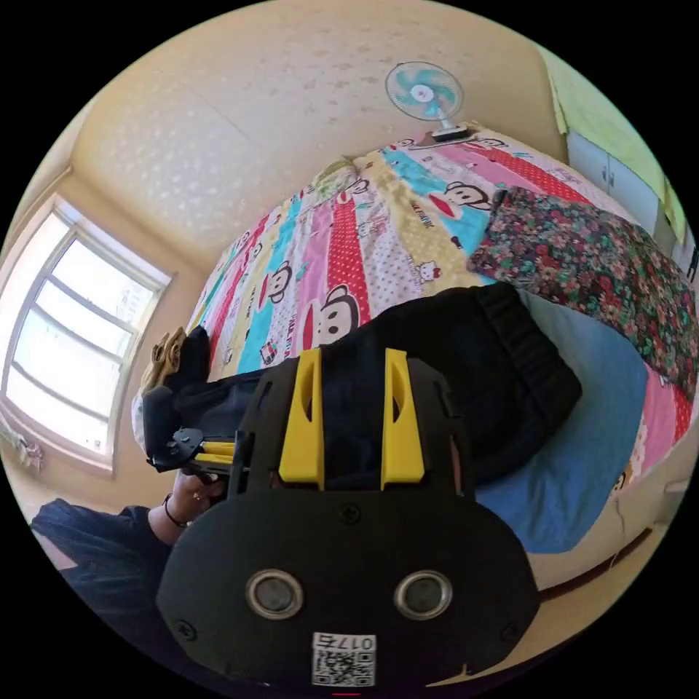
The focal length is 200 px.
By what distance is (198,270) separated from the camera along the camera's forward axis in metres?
1.556

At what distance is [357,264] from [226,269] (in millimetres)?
1124

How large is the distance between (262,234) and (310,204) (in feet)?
1.116

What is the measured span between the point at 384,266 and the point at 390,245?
68 millimetres

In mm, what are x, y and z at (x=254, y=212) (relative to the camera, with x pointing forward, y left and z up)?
(1190, 680, 1051)

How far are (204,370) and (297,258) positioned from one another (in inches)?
20.97

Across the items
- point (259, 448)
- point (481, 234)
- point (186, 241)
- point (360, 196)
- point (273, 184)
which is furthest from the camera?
point (186, 241)

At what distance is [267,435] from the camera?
0.070 meters

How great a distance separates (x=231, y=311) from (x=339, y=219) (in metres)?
0.548

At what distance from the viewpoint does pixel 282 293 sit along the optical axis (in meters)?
0.585

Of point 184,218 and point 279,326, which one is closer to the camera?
point 279,326

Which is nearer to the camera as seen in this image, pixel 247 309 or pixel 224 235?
pixel 247 309

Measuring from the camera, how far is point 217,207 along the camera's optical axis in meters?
1.106

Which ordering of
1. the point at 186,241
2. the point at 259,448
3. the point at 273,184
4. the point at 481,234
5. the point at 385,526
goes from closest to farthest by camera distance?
the point at 385,526, the point at 259,448, the point at 481,234, the point at 273,184, the point at 186,241

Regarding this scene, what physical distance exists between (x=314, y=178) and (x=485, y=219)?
1.083 meters

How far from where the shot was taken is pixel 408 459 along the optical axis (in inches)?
2.50

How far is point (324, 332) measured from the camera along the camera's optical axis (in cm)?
41.5

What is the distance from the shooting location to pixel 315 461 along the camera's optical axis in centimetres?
6.3

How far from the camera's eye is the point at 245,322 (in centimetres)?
63.5

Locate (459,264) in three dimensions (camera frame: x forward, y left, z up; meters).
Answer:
(0.306, -0.197, 0.160)

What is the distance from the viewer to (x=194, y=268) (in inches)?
59.95

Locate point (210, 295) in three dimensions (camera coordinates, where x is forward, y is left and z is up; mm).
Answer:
(1060, 842, 369)

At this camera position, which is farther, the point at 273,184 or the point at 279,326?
the point at 273,184
